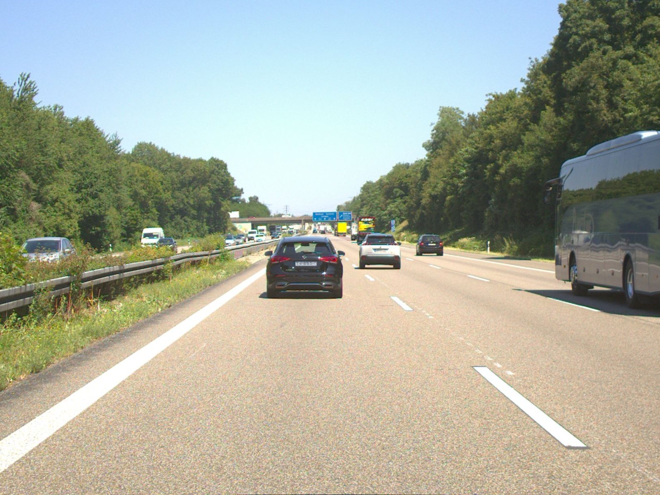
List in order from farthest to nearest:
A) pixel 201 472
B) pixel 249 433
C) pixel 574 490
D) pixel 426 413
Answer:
pixel 426 413, pixel 249 433, pixel 201 472, pixel 574 490

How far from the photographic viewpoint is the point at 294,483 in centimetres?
858

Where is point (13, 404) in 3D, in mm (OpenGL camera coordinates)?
(-2813, -1390, -12564)

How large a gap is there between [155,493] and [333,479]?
3.66 ft

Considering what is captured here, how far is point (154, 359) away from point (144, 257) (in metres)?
18.6

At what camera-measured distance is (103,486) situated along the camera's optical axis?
8.51 m

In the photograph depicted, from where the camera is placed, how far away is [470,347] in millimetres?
18819

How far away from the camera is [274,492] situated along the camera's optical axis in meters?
8.34

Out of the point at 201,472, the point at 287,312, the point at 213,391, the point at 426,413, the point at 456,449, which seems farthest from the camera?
the point at 287,312

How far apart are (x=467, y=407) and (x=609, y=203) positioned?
67.1 feet

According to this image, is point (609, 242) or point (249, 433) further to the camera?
point (609, 242)

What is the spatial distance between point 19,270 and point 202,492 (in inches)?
490

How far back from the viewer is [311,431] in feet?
35.6

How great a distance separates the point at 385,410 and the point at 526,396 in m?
1.72

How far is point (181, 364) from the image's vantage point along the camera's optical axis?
53.1ft

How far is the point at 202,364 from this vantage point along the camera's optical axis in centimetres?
1624

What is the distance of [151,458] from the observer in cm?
963

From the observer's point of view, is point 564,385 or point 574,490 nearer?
point 574,490

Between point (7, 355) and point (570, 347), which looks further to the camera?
point (570, 347)

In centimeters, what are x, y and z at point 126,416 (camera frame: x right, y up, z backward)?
(-168, -139, -1167)

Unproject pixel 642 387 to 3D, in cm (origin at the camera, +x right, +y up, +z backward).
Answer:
(313, -139, -1418)

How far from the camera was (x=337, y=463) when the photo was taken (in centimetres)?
939

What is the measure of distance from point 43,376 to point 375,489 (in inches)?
289
